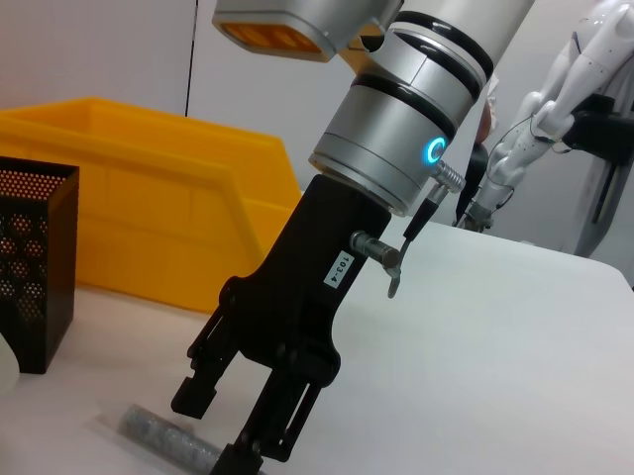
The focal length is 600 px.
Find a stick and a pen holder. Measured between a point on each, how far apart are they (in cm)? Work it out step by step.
Stick: at (163, 436), depth ~ 31.3 cm
Pen holder: at (34, 263), depth ~ 33.5 cm
Offset across the image ~ 11.7 cm
Depth offset = 33.5 - 31.3 = 2.2 cm
Total distance = sqrt(offset across the image**2 + depth offset**2) = sqrt(11.7**2 + 2.2**2) = 11.9 cm
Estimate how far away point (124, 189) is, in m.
0.43
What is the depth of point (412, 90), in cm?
27.9
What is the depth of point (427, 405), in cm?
40.3
